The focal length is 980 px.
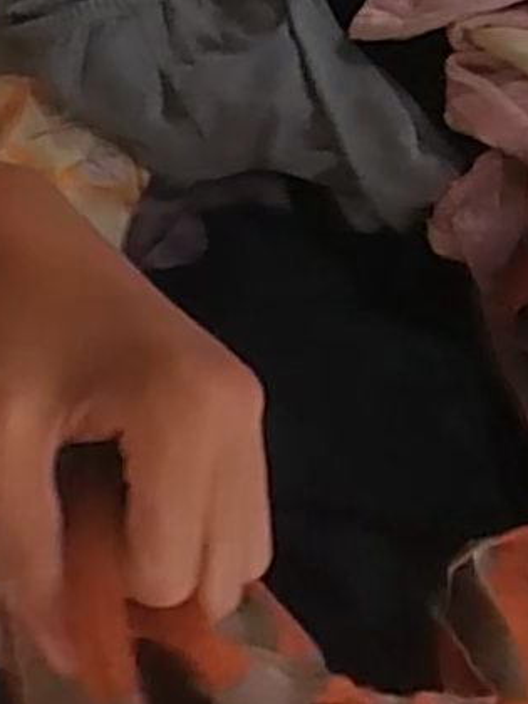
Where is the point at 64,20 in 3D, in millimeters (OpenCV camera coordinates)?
(-216, -354, 1015)

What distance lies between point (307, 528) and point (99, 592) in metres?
0.564

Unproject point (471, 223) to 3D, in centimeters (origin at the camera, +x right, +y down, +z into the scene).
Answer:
(18.6, -11.5, 86.6)

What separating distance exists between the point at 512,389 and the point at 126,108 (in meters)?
0.476

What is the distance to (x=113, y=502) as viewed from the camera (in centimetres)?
25.1

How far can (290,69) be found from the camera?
927 millimetres

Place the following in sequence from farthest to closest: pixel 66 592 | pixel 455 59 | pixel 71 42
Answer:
pixel 71 42 > pixel 455 59 > pixel 66 592

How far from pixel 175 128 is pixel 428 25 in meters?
0.275

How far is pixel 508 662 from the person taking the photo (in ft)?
2.376

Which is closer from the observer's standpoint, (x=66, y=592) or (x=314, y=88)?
(x=66, y=592)

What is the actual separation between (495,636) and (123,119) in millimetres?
591

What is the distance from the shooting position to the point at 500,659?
2.380 ft

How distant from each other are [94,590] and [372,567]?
1.891 feet

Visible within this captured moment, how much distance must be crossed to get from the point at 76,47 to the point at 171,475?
0.873m

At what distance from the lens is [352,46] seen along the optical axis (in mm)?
967

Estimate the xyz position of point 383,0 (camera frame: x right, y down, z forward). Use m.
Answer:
(0.125, -0.368, 0.979)

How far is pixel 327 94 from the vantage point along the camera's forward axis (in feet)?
3.073

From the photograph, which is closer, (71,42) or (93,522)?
(93,522)

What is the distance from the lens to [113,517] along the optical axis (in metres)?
0.250

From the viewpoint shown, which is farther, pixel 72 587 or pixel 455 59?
pixel 455 59

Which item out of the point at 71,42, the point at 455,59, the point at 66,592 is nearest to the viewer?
the point at 66,592

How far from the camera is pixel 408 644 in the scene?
2.616 feet

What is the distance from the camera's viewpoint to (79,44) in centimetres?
101.7
